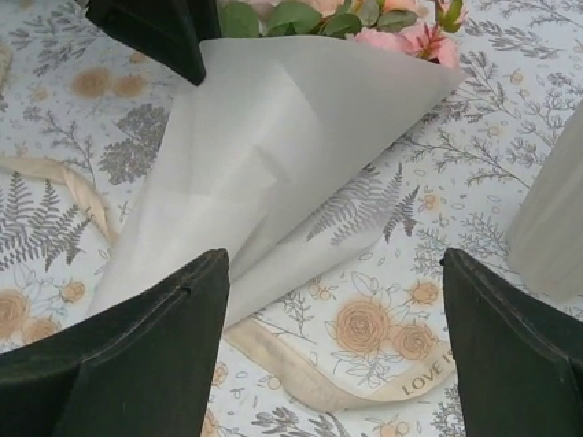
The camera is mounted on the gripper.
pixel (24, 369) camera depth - 7 centimetres.
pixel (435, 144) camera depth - 48 centimetres.
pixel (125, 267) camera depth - 40 centimetres.
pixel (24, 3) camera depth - 62 centimetres.
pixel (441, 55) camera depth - 46 centimetres.
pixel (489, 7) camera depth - 54 centimetres.
